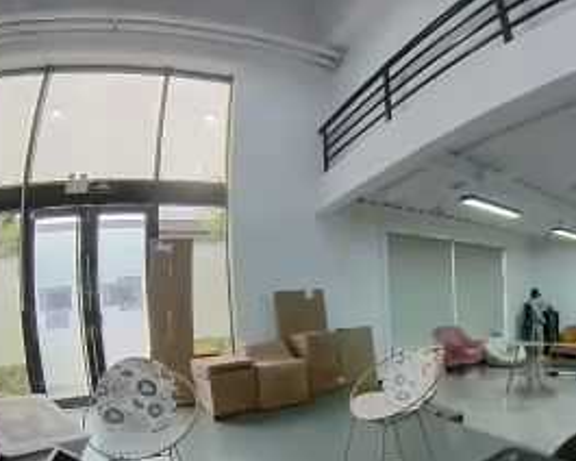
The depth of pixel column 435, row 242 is 5.32 m.
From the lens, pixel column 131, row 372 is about 1.51 m away.
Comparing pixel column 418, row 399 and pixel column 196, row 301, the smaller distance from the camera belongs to pixel column 418, row 399.
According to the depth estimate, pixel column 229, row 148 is 4.55 m from the camera.
